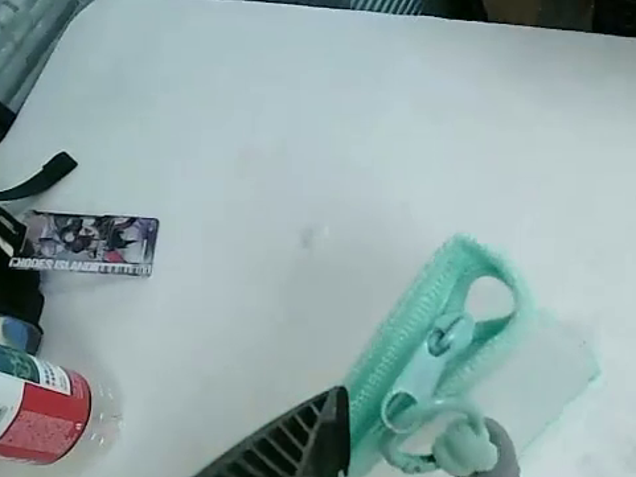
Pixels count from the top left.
Q: Which way does the small card @ <87, 242> travel if it's shoved outward, away from the photo's middle, right or left?
A: left
Q: If the photo were a map with north at the top, would the small card @ <87, 242> be north of the bottle @ <15, 401>?
A: yes
